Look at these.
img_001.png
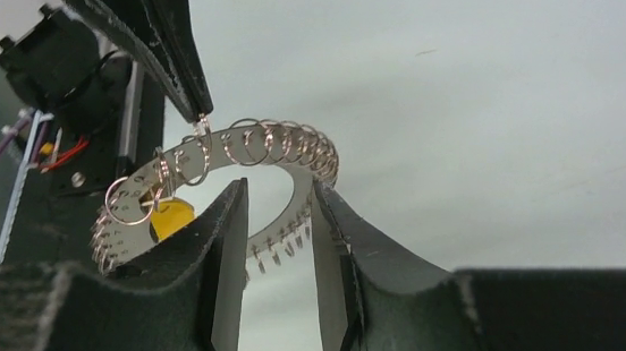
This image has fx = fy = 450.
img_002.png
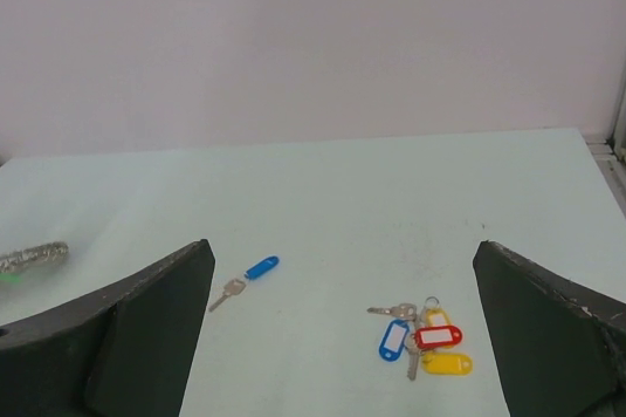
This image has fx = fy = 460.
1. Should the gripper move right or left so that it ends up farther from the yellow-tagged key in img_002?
left
